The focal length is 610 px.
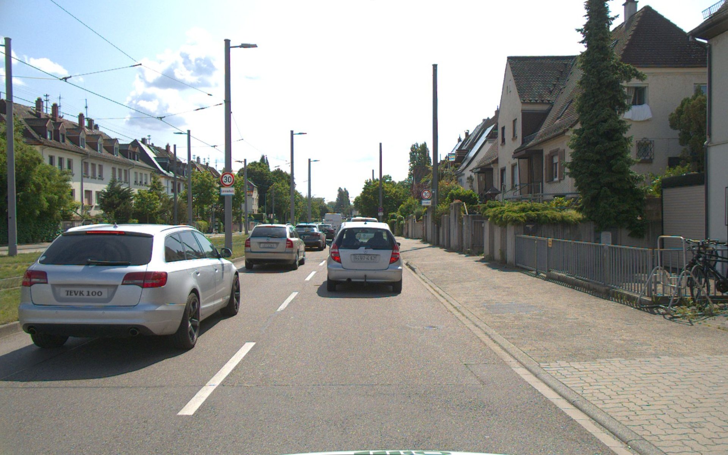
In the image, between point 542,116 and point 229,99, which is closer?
point 229,99

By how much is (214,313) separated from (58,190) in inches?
1750

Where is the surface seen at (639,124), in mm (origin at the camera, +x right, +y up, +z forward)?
(12083, 4232, 27485)

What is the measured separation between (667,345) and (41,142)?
59.8 m

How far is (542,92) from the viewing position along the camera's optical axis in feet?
119

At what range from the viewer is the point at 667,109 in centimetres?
2747

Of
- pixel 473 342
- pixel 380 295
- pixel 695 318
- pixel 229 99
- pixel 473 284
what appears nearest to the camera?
pixel 473 342

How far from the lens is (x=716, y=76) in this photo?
52.9 ft

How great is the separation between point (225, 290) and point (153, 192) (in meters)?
74.0

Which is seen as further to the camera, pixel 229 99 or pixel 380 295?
pixel 229 99

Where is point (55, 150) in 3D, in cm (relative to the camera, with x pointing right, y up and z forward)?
(-3021, 669, 5889)

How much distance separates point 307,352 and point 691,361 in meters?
4.30

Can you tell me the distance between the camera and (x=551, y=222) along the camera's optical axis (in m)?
19.9

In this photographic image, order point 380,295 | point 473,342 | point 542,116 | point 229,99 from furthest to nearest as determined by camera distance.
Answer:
point 542,116, point 229,99, point 380,295, point 473,342

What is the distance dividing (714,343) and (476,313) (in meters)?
3.95

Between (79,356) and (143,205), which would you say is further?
(143,205)

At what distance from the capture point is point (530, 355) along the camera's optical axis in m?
7.24

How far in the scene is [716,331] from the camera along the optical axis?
324 inches

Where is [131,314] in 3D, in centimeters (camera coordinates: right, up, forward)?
(-242, -87, 622)

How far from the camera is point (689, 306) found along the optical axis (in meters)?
10.1

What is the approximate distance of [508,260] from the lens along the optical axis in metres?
21.0

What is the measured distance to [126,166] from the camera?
7739 cm

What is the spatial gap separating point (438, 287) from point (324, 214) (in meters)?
49.3
